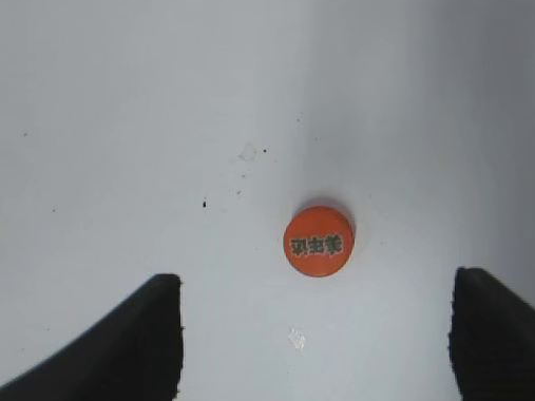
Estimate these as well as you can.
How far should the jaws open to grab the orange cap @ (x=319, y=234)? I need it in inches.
1.2 in

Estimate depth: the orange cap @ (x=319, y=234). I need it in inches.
8.3 in

